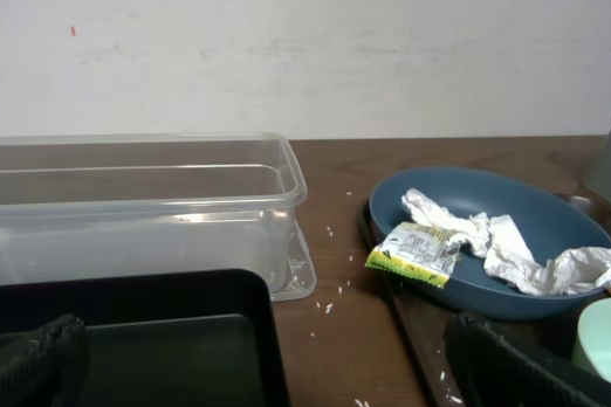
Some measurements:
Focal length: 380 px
**my fingertips and the black tray @ x=183, y=338: how far apart? In centimeters, please. No need to be exact.**
~21 centimetres

